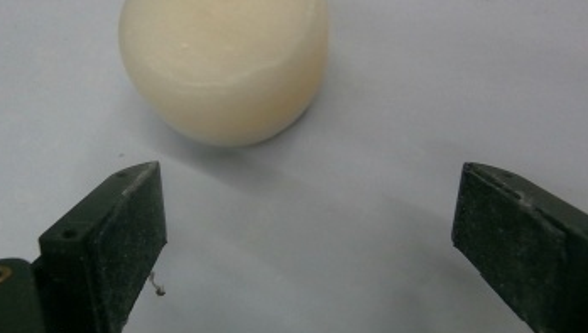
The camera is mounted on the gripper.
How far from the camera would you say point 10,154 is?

Estimated at 13.2 cm.

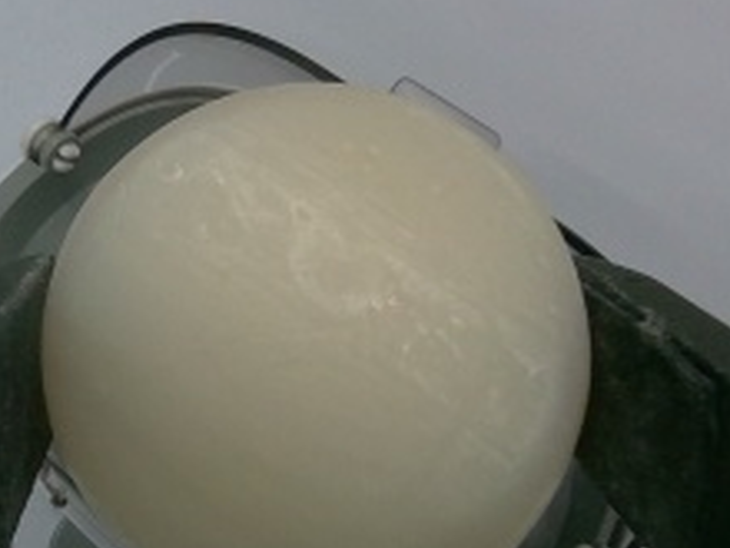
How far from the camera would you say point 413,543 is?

Estimated at 7.7 cm.

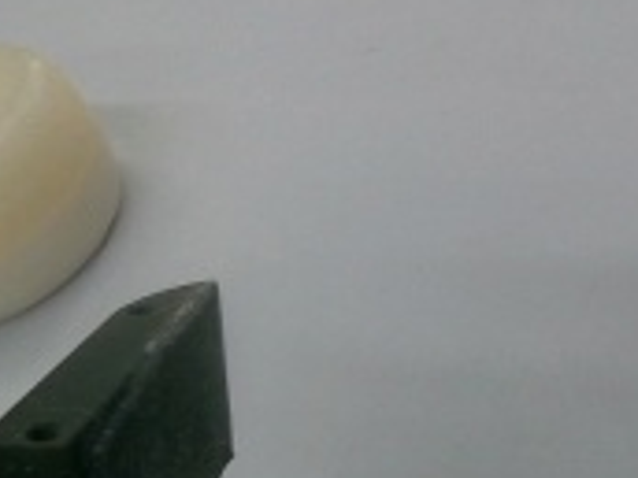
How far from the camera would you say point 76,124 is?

Estimated at 18.4 cm.

